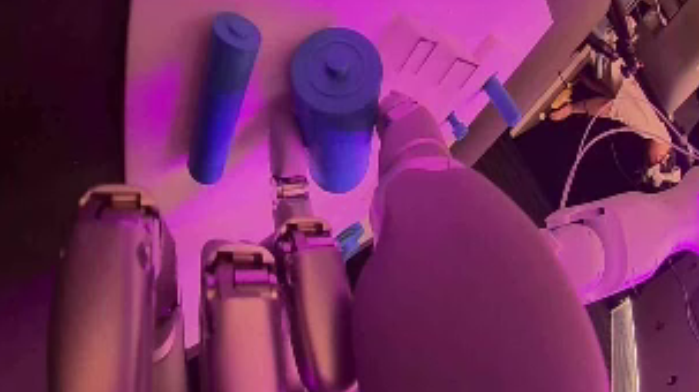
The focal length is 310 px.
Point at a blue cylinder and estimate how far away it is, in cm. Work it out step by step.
Pixel: (222, 98)
Edge pixels: (207, 185), (239, 15)
Size in pixels = √((239 − 207)² + (185 − 15)²) = 173 px
Real size ≈ 4.9 cm
Depth = focal length × real size ÷ size in pixels = 310 × 4.9 ÷ 173 = 8.8 cm
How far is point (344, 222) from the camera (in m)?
0.33
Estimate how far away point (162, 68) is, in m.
0.08
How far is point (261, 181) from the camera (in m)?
0.16
